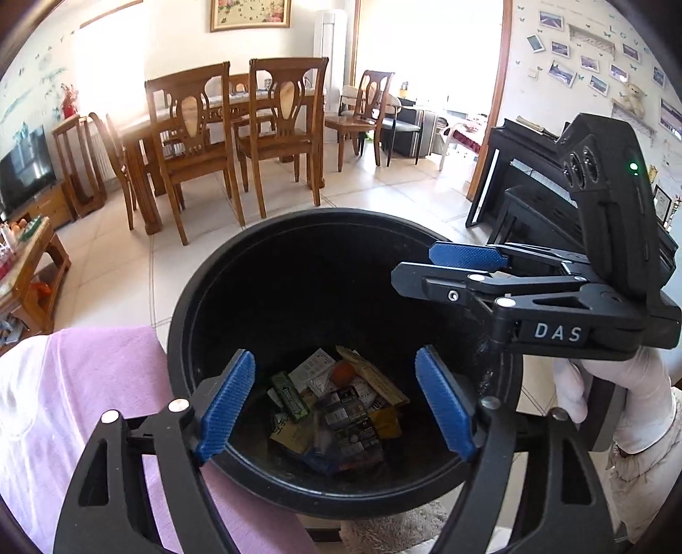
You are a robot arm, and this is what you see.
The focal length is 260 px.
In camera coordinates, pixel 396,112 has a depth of 2.06 m.
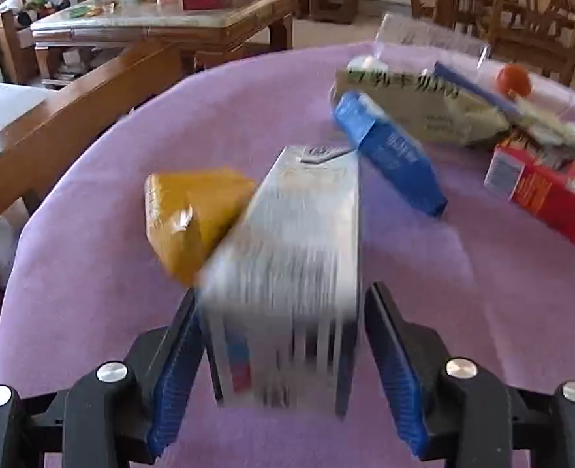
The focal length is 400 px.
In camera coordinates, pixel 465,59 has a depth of 0.32 m.
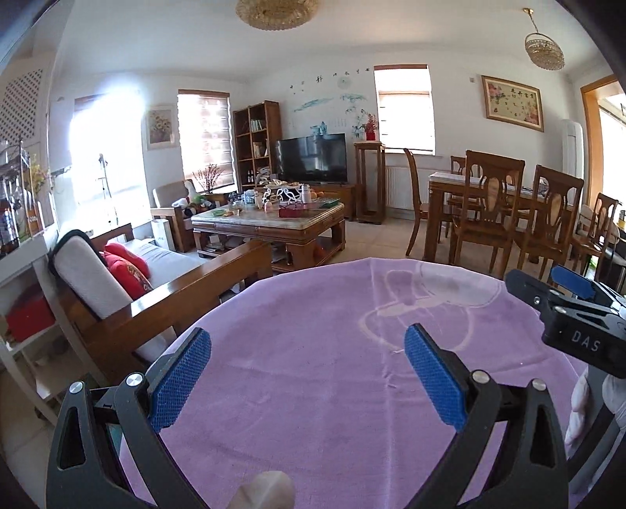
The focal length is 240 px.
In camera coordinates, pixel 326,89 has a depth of 3.11 m.
